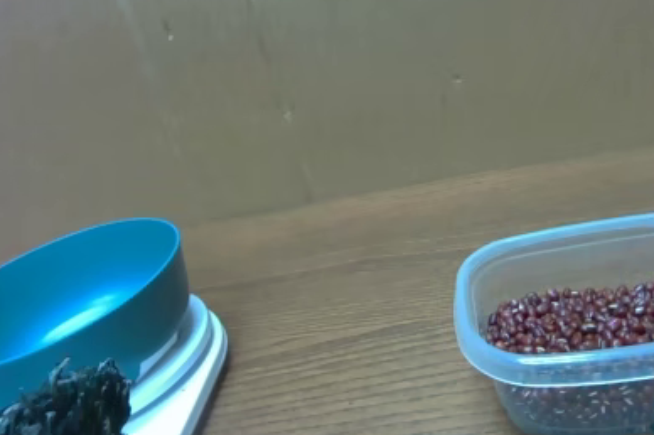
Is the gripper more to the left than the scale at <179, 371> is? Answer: no
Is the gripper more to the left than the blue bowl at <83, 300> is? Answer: no
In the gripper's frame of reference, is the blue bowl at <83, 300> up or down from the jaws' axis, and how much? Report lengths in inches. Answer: down by 7.3 in
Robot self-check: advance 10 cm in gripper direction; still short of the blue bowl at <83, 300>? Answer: yes
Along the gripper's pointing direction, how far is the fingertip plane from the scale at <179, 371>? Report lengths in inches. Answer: 8.2 in
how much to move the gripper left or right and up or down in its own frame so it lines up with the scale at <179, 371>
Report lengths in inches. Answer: left by 5.8 in, down by 7.4 in
